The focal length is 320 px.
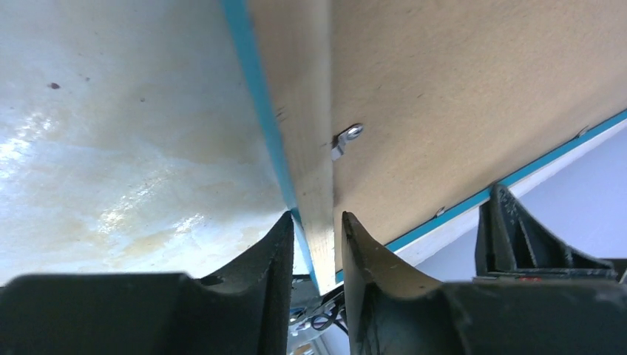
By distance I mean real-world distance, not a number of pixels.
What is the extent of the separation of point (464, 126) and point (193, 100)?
149mm

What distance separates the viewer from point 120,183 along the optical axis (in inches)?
3.72

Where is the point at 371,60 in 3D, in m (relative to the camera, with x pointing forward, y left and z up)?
(0.099, -0.016, 0.036)

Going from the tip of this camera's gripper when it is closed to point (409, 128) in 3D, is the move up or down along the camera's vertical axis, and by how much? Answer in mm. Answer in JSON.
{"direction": "up", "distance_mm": 42}

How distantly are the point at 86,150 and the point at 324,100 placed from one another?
6.5cm

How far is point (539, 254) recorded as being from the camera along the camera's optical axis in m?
0.294

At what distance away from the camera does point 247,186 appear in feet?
0.421

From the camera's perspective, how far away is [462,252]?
694 mm

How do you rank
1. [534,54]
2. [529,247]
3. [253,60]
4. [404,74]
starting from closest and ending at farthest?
[253,60] → [404,74] → [534,54] → [529,247]

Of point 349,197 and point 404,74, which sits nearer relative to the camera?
point 404,74

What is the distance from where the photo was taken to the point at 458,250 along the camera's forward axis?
699 millimetres

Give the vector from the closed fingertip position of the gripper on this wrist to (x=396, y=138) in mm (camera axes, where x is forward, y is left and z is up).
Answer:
(1, -37, 38)

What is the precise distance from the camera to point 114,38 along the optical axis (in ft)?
0.204

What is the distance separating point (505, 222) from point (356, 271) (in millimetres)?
265

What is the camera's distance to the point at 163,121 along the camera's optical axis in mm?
84

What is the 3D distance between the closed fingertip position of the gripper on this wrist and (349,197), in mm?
31

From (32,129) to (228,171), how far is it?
0.056 meters

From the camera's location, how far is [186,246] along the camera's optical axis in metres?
0.143

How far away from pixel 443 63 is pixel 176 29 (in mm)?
95

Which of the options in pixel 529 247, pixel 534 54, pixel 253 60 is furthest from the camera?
pixel 529 247

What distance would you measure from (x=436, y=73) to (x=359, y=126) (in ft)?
0.119

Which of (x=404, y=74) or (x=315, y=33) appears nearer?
(x=315, y=33)

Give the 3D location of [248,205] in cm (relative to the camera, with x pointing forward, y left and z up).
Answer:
(14.2, 3.1, -1.3)

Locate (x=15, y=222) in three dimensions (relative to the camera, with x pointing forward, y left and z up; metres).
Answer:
(0.086, 0.082, -0.012)

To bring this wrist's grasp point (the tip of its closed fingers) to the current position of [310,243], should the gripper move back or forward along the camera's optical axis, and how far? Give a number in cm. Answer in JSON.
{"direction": "forward", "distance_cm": 2.8}

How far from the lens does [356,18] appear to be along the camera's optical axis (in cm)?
8.2

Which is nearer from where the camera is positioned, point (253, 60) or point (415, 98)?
point (253, 60)
